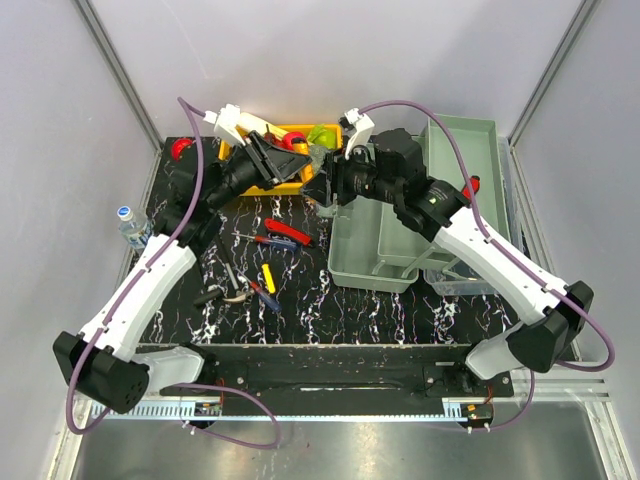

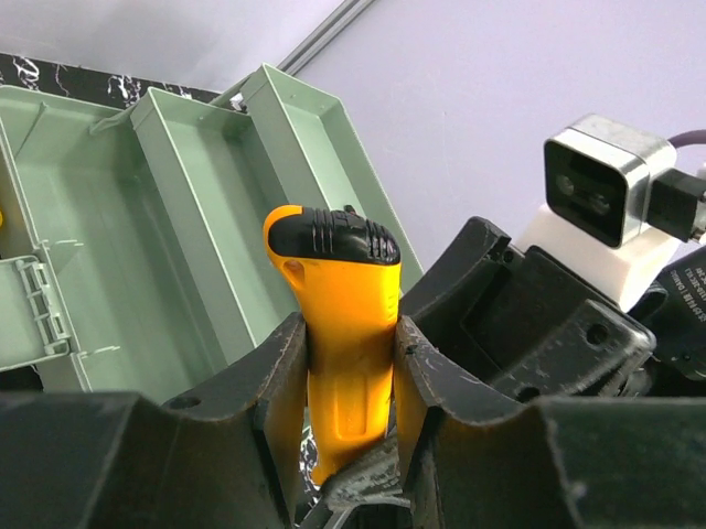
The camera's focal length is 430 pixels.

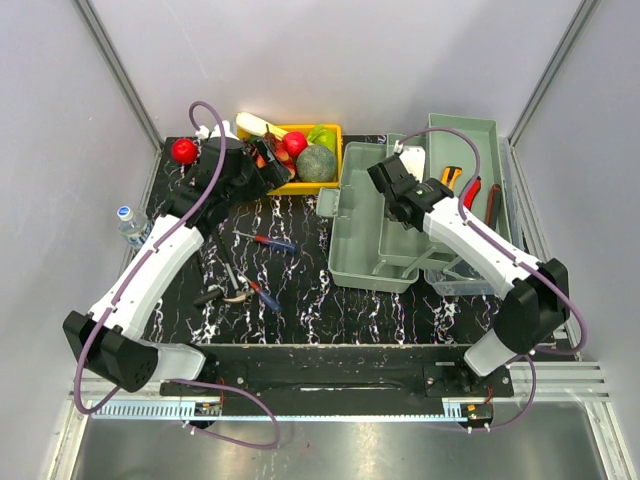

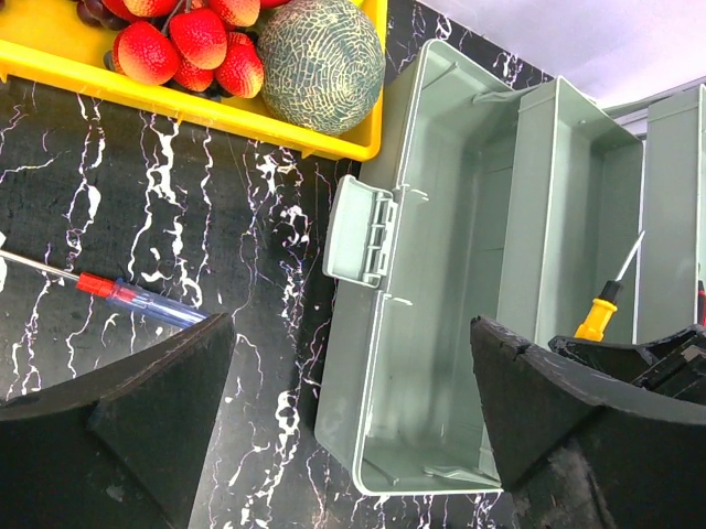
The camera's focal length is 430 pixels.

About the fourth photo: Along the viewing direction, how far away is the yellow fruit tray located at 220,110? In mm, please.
Roughly 353 millimetres

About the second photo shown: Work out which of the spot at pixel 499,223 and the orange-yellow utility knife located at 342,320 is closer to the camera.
The orange-yellow utility knife located at 342,320

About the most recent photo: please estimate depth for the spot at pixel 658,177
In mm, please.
Roughly 398 millimetres

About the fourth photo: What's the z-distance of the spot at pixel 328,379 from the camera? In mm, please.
Roughly 426 millimetres

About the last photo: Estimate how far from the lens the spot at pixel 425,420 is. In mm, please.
Roughly 516 millimetres

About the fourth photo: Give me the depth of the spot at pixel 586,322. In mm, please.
Roughly 367 millimetres

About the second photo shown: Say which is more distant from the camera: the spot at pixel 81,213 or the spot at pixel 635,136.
The spot at pixel 81,213

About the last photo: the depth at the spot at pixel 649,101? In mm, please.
Roughly 426 millimetres

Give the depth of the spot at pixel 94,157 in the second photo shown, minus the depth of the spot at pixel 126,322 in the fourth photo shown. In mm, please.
157 millimetres

